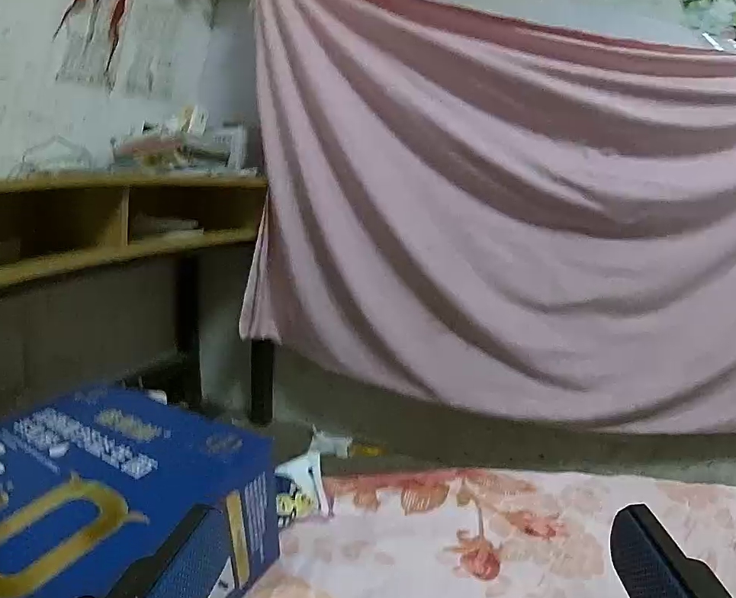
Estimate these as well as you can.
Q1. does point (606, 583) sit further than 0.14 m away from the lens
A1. Yes.

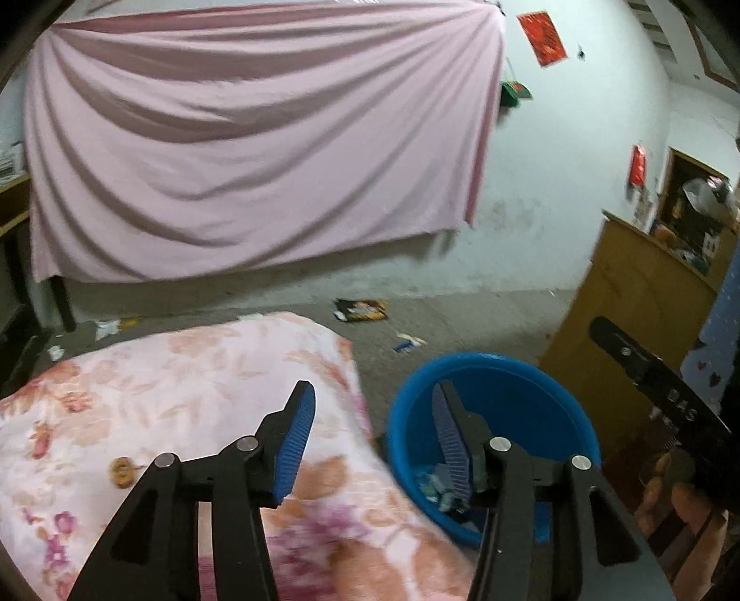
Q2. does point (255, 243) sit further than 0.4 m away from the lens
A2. Yes.

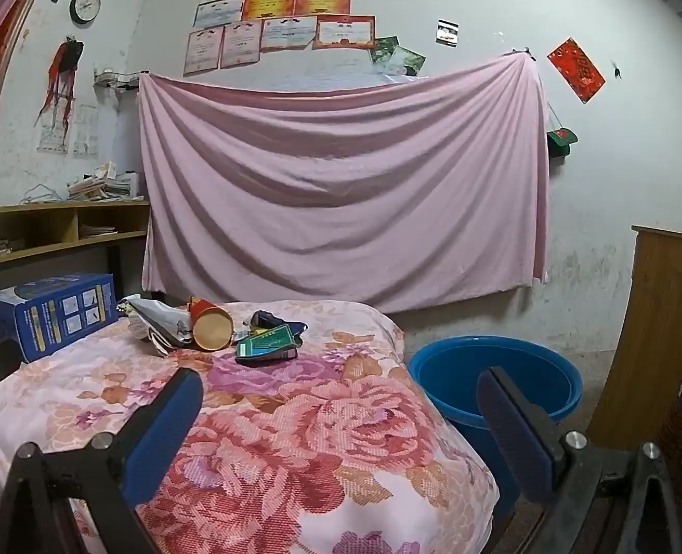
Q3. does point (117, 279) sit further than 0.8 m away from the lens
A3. Yes.

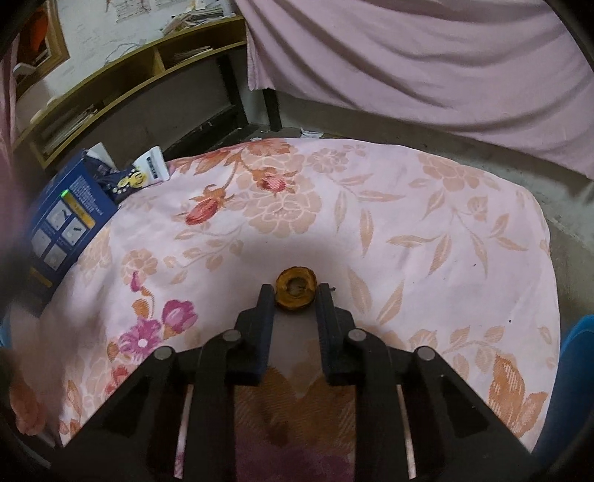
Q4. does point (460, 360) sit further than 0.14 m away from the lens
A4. No.

